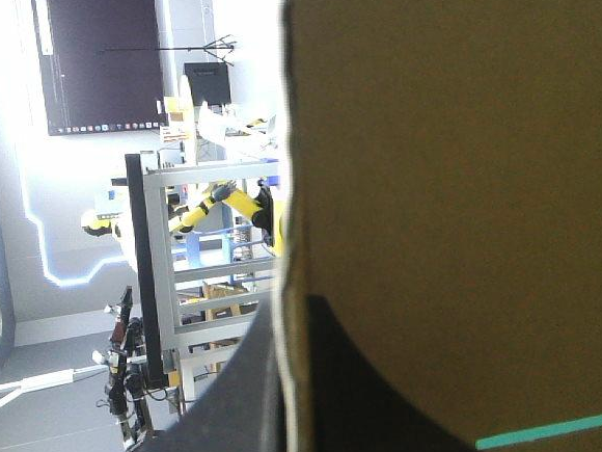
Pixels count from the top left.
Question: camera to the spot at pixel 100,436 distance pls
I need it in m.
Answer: About 3.83 m.

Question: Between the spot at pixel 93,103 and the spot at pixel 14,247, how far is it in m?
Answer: About 1.54 m.

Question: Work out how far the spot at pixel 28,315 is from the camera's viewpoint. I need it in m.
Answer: About 4.95 m.

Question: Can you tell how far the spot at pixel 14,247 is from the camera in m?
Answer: About 4.78 m.

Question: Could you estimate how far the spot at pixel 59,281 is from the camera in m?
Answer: About 4.95 m.

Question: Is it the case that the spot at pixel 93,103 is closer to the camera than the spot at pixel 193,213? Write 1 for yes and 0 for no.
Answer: 0

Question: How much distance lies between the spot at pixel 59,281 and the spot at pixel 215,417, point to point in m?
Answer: About 5.42 m.

